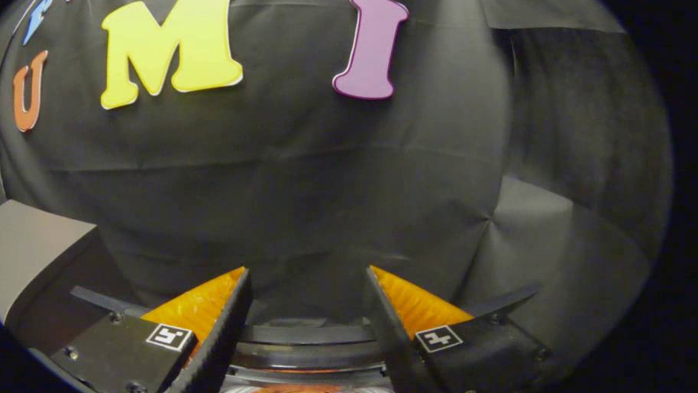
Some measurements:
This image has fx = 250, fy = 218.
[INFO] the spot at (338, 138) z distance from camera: 21 inches
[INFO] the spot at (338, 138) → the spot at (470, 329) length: 20 inches
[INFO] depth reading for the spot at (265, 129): 18 inches
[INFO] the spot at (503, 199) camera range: 20 inches
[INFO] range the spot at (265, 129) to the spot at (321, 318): 33 inches
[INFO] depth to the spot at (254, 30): 13 inches
